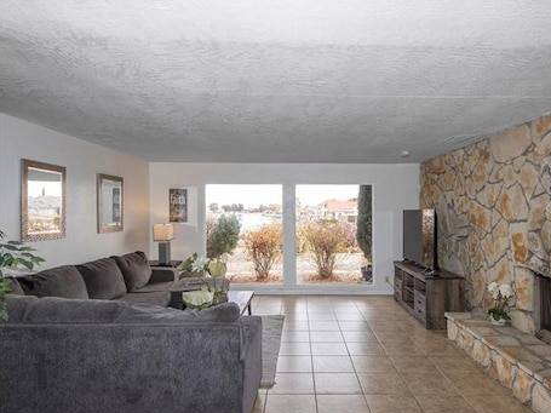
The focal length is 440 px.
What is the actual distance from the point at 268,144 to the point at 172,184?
296 centimetres

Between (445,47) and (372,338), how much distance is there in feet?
12.0

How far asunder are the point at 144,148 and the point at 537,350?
16.4ft

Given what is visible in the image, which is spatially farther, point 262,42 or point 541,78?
point 541,78

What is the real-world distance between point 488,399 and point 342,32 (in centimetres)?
298

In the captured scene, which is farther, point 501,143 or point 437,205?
point 437,205

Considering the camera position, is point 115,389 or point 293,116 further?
point 293,116

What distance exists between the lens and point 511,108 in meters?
3.41

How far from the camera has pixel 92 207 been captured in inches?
224

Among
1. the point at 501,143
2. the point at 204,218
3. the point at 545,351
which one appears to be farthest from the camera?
the point at 204,218

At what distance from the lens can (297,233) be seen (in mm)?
7711

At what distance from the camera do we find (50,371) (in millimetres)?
2710

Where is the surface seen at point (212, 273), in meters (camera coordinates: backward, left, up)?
(-3.73, 0.52, -0.55)

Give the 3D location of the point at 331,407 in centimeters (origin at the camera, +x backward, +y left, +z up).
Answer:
(-327, -42, -150)

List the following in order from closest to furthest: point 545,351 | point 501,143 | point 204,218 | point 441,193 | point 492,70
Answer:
point 492,70 < point 545,351 < point 501,143 < point 441,193 < point 204,218

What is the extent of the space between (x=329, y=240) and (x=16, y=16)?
247 inches

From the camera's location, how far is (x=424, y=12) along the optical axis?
70.7 inches

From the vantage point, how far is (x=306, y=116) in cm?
384

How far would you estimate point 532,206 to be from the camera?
12.7 ft

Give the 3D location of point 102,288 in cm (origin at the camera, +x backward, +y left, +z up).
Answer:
(-493, 186, -89)

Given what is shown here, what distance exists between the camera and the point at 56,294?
13.4 feet

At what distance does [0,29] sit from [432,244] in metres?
4.95

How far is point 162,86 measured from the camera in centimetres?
301
